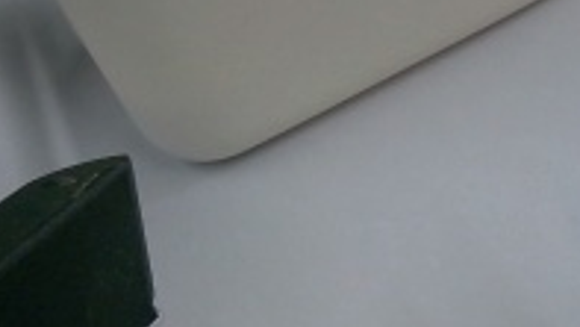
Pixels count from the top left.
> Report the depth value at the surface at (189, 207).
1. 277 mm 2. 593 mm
1
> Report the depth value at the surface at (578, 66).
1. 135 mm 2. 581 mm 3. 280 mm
3
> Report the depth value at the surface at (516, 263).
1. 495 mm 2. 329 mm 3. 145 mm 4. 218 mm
4
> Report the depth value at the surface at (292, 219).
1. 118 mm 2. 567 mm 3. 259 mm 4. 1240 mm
3
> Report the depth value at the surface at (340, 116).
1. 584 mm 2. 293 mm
2
